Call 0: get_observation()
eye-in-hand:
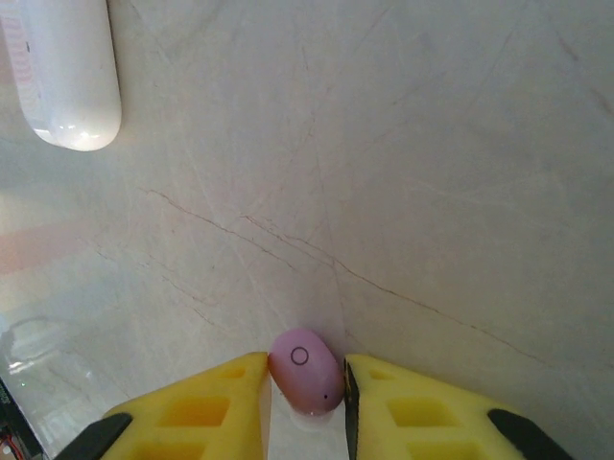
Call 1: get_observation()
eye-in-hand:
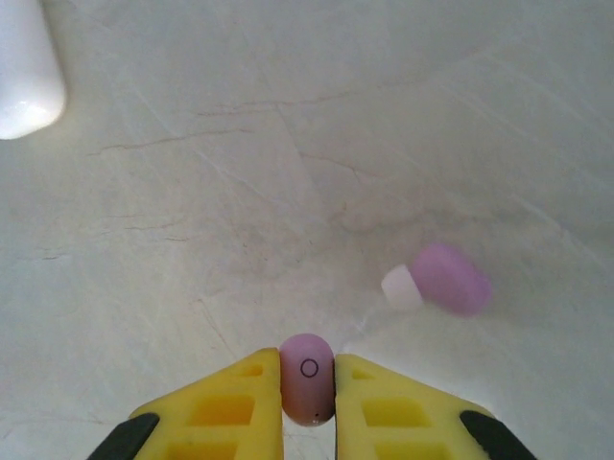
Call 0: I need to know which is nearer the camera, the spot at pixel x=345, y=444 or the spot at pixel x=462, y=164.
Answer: That's the spot at pixel x=462, y=164.
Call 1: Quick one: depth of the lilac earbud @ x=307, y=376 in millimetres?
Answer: Around 84 mm.
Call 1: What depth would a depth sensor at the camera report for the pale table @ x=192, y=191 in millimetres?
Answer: The pale table @ x=192, y=191 sits about 136 mm away.
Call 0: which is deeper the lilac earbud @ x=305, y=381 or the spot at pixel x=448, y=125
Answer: The lilac earbud @ x=305, y=381.
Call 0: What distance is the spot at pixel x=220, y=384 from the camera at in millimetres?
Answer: It's about 74 mm away.
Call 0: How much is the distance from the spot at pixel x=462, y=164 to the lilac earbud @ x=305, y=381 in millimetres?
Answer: My estimate is 57 mm.
